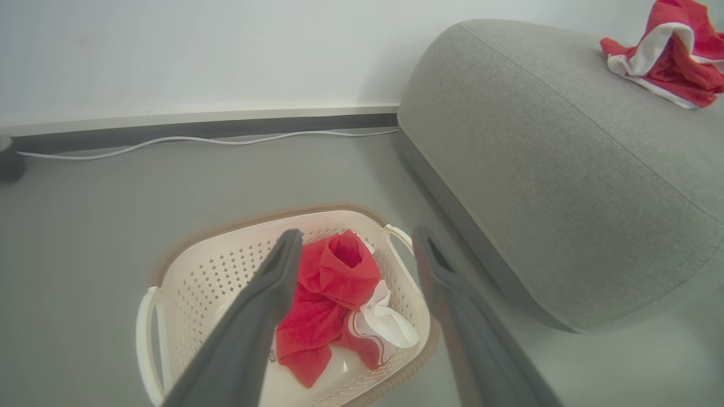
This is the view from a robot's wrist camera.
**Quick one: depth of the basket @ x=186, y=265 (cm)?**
32.2

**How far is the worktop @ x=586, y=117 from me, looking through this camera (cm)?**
Can't see any worktop

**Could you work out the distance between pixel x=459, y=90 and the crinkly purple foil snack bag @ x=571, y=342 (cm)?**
Crinkly purple foil snack bag not visible

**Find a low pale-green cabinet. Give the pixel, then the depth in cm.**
Not in this picture

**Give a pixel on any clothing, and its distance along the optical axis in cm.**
x=334, y=294, 37.9 centimetres

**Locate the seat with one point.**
x=537, y=142

